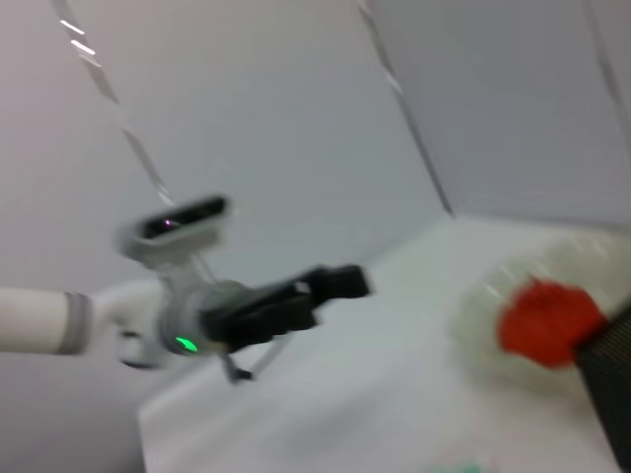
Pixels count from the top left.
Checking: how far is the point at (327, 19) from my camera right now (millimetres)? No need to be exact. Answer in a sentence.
The camera sees the point at (327, 19) at a depth of 925mm.

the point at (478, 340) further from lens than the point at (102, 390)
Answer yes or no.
no

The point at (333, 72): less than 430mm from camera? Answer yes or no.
no

